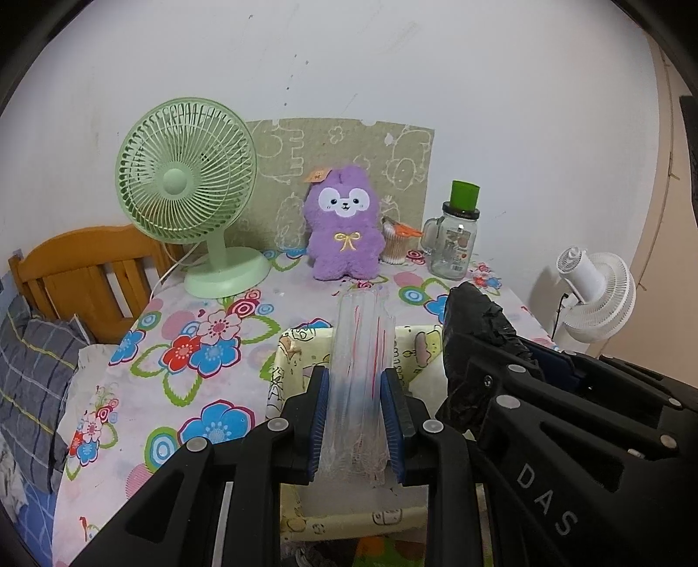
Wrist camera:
- Is the purple plush toy more than 0.06 metres wide from edge to edge? Answer in JSON.
- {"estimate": true}
- Taking the purple plush toy as the reference point, is the green desk fan to the right or to the left in the picture? Answer in JSON.
- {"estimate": "left"}
- As the image shows it, is the purple plush toy left or right of the floral cloth at (190, 370)? Answer in JSON.
- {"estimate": "right"}
- The small container at (449, 237) stays where it is. Does the green desk fan need to be moved left or right to reach it? Answer in JSON.
- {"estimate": "right"}
- In the image, does the small container at (449, 237) appear up or down from the floral cloth at (190, 370)? Answer in JSON.
- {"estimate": "up"}
